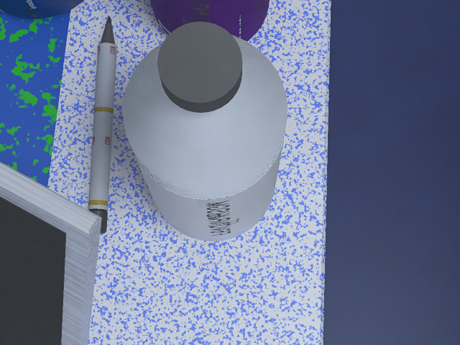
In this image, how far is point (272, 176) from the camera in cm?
46.9

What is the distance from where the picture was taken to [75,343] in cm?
44.6

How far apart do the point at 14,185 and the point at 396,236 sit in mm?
1072

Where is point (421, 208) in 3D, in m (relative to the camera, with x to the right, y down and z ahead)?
(0.257, 0.048, 1.390)

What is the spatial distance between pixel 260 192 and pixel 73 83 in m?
0.155

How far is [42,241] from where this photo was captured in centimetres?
37.5

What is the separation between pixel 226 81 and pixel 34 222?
0.274 ft

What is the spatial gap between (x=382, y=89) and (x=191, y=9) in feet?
3.098

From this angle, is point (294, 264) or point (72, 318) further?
point (294, 264)

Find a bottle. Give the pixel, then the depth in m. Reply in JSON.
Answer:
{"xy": [207, 130], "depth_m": 0.390}

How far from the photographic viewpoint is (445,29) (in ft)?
4.735

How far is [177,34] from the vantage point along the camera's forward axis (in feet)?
1.205

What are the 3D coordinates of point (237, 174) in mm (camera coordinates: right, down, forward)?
(3, 1, 414)

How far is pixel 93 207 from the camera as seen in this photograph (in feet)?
1.802

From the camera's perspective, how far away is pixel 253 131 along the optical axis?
403mm

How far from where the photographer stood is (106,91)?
56.2 centimetres

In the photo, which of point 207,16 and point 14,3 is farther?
point 14,3

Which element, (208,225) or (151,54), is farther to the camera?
(208,225)
